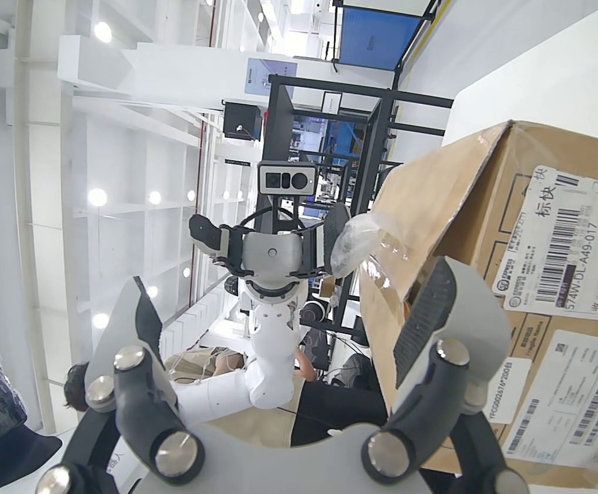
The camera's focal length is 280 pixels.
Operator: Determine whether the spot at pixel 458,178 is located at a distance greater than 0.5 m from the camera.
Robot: No
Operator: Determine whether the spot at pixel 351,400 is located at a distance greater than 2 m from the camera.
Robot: No
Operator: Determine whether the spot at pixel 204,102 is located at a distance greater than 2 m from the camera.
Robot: Yes
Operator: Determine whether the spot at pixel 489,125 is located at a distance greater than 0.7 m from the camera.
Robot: No
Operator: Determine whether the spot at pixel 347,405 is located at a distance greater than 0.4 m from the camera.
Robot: Yes
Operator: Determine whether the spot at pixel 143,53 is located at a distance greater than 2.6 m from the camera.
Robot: Yes
